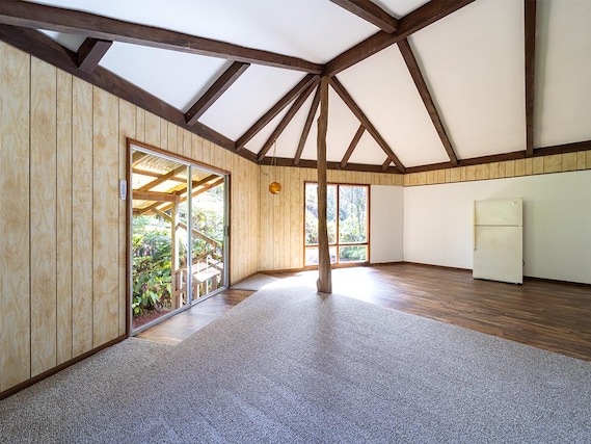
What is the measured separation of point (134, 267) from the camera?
2.82 meters

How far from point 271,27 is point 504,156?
17.6ft

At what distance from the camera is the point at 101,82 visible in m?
2.35

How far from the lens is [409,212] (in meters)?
7.06

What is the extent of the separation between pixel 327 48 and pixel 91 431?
14.2 feet

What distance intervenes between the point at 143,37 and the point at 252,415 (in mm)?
3061

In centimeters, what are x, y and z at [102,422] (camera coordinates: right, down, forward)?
(-114, 118, 150)

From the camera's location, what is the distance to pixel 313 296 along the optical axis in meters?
4.04

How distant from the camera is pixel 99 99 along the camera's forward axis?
7.71ft

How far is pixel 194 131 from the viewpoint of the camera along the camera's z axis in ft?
12.4

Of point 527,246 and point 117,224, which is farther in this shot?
point 527,246

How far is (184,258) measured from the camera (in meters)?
3.63

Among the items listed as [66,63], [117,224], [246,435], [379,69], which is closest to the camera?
[246,435]

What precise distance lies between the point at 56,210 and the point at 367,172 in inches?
244

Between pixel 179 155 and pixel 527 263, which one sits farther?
pixel 527 263

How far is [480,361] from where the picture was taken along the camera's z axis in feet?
7.29

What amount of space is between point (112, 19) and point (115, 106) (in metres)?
0.73

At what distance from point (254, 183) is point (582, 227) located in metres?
6.14

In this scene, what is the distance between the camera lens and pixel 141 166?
2.95m

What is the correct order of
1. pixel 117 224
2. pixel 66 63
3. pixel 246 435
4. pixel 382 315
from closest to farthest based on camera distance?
pixel 246 435 → pixel 66 63 → pixel 117 224 → pixel 382 315

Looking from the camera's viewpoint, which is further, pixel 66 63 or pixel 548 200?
pixel 548 200

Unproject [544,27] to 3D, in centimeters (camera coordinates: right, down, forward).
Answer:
(300, -234, 318)

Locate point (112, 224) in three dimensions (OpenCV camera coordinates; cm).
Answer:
(-179, 2, 250)
